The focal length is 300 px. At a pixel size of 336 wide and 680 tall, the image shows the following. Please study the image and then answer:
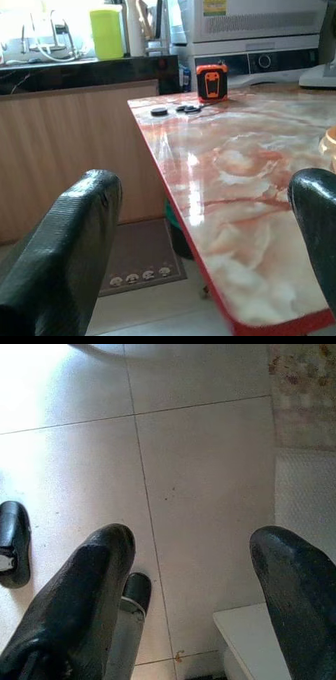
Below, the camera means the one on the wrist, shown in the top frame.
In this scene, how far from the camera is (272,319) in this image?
6.77 inches

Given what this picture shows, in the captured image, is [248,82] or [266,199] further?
[248,82]

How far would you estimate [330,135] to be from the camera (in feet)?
0.969

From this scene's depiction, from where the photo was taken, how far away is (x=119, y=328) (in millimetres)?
945

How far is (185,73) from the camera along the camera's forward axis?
1.163 m

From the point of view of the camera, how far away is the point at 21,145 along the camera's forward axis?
4.026 feet

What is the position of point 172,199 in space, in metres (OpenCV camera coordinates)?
(0.005, 0.035, 0.329)

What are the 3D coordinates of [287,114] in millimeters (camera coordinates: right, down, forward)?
(245, -111, 589)

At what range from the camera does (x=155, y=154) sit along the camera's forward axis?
17.93 inches

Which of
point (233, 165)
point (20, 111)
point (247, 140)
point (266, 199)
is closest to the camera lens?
point (266, 199)

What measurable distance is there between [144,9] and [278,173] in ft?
3.489

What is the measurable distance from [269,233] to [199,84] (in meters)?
0.577

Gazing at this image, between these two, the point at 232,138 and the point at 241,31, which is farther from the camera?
the point at 241,31

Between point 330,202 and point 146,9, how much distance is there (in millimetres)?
1284

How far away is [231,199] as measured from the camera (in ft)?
1.014

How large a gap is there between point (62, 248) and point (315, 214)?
2.70 inches

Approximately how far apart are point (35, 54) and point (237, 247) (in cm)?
160.1

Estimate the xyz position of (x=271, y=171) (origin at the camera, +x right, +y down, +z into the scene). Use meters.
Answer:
(0.128, 0.004, 0.358)

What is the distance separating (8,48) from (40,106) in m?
0.552

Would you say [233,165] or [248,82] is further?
[248,82]

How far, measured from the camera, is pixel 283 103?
68.9cm

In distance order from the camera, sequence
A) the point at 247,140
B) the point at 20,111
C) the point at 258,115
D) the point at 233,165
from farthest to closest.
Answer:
the point at 20,111 → the point at 258,115 → the point at 247,140 → the point at 233,165

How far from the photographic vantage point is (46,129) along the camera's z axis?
3.983 feet
